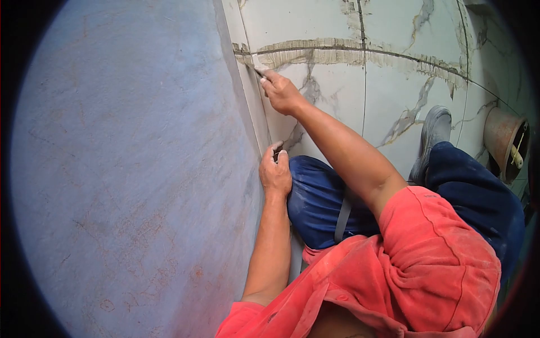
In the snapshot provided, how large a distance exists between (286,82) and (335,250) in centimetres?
34.1

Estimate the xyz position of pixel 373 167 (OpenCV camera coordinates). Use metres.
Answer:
(0.161, -0.001, 0.257)

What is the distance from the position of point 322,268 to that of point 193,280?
18.9 centimetres

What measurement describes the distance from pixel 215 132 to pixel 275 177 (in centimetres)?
16.0

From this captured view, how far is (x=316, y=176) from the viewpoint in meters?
0.386

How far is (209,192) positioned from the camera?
0.242 meters

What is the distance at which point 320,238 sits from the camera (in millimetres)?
398

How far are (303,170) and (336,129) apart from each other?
124 mm

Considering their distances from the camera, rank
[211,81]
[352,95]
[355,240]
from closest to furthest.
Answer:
[211,81], [355,240], [352,95]

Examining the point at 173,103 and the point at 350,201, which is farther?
the point at 350,201

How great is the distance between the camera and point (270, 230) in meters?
0.344

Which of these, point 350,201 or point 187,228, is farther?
point 350,201

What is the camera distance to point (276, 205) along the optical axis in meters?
0.360

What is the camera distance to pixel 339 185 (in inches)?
15.07

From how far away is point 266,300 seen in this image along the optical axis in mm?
273

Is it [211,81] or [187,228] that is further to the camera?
[211,81]

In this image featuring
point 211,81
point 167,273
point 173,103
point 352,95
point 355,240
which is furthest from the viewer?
point 352,95

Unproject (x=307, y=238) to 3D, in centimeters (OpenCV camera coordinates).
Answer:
(8.0, 18.6, 42.7)

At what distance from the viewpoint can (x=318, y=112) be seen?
32.4 centimetres

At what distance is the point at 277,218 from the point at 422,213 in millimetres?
273

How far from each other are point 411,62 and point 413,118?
0.533 ft

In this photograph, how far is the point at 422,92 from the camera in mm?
320

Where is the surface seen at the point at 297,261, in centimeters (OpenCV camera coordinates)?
(7.5, 33.2, 55.1)
